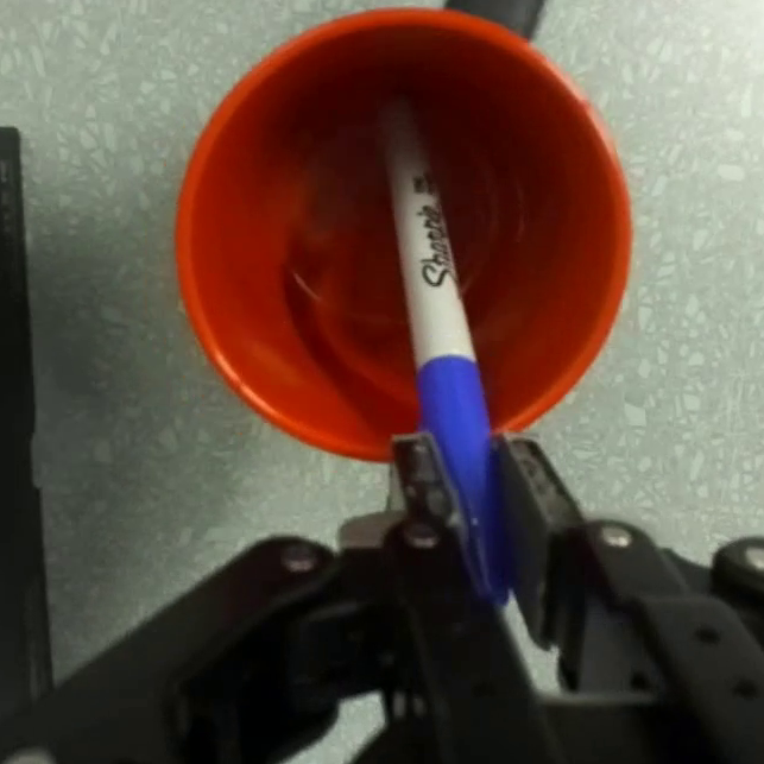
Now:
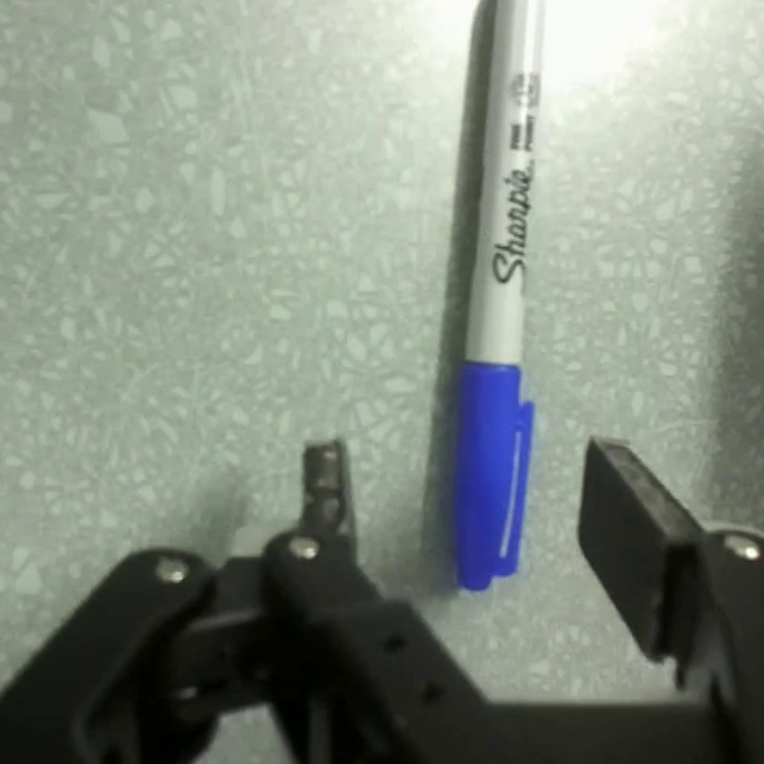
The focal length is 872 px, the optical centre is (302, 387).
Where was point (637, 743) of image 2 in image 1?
on the gripper
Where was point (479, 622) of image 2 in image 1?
out of view
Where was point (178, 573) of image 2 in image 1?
on the gripper
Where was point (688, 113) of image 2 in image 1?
out of view
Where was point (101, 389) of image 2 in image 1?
hidden
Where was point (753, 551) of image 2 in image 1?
on the gripper
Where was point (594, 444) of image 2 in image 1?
on the gripper
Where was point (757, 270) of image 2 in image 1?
out of view
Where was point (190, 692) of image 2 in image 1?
on the gripper
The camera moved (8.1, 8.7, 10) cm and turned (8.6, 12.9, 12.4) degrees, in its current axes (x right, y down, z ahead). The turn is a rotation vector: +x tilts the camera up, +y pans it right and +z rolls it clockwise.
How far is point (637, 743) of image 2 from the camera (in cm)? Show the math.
Same point in image 1: it moves with the camera, so can't triangulate
Depth ≈ 8.9 cm
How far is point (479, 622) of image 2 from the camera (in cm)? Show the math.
Same point in image 1: out of view, so can't triangulate
Depth ≈ 20.1 cm
